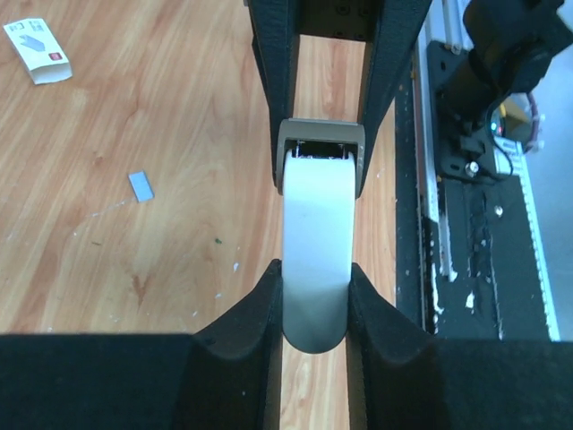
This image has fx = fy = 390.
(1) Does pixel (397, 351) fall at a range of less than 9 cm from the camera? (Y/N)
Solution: Y.
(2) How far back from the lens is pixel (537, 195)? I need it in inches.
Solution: About 16.0 in.
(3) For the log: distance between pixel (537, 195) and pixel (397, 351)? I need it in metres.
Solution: About 0.434 m, straight-line.
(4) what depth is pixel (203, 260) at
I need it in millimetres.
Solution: Looks like 308 mm.
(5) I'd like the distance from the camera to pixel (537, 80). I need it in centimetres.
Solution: About 33.3 cm.
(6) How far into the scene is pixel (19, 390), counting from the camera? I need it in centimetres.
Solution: Roughly 3.3 cm.
